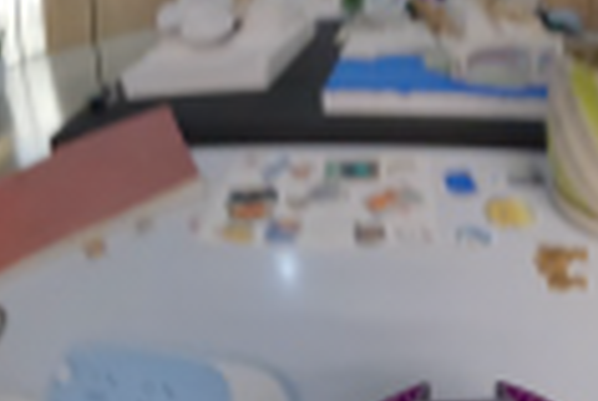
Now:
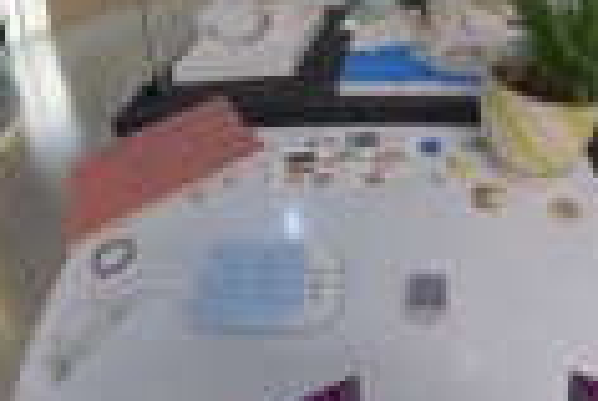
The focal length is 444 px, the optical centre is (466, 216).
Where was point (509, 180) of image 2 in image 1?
[593, 235]
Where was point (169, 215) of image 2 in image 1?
[56, 275]
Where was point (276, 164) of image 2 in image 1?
[213, 204]
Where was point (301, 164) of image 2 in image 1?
[251, 206]
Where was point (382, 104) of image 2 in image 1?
[384, 122]
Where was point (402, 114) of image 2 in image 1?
[414, 134]
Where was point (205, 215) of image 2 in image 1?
[96, 282]
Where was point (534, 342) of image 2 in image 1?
out of view
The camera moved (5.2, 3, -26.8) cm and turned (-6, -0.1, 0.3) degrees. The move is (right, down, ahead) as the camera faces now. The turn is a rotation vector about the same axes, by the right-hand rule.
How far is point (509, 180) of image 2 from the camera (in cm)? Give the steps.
Same point in image 1: (593, 235)
Lens distortion: small
With the camera's turn undone = (593, 235) rotated by (6, 0.1, -0.3) degrees = (594, 188)
Shift in x = 594 − 509 = 85 px
Pixels from centre = 594 − 466 = 128 px
Depth = (focal length × move right − pixels from centre × move ahead) / shift = (444 × 5.2 − 128 × (-26.8)) / 85 = (2308.8 − (-3430.4)) / 85 = 5739.2 / 85 = 67.5 cm
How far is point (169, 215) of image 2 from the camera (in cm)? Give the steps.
Same point in image 1: (56, 275)
Lens distortion: too large to triangulate
Depth ≈ 53.7 cm
